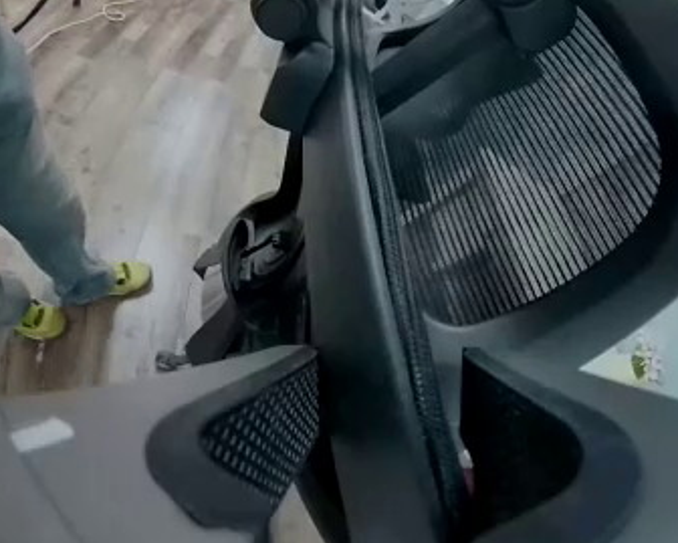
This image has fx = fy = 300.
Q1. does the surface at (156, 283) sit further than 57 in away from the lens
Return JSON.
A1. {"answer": false}

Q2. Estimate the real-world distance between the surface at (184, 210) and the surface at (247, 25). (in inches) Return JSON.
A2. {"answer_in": 52.2}

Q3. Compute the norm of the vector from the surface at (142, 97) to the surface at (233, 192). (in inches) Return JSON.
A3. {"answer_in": 21.9}

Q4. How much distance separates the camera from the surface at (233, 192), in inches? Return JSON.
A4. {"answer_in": 45.2}

